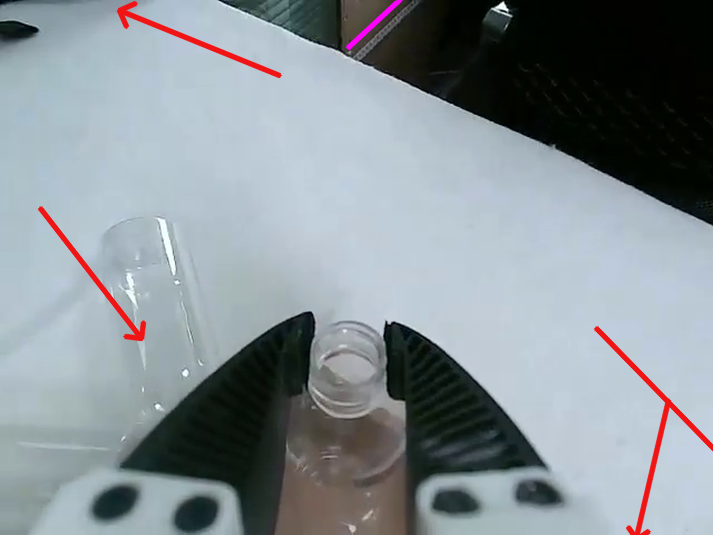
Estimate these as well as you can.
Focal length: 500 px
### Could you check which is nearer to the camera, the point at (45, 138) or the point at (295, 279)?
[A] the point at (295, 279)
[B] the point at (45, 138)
[A]

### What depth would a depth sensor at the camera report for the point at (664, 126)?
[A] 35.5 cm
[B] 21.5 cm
[A]

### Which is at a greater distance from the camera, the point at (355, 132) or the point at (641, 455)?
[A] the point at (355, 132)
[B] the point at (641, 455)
[A]

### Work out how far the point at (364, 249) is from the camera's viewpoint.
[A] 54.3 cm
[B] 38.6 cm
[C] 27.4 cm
[C]

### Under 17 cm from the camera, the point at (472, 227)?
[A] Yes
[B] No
[B]

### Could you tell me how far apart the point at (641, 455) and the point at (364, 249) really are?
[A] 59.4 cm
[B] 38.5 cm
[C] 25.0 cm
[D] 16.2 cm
[D]

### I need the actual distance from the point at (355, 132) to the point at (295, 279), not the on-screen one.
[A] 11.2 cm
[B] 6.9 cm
[A]

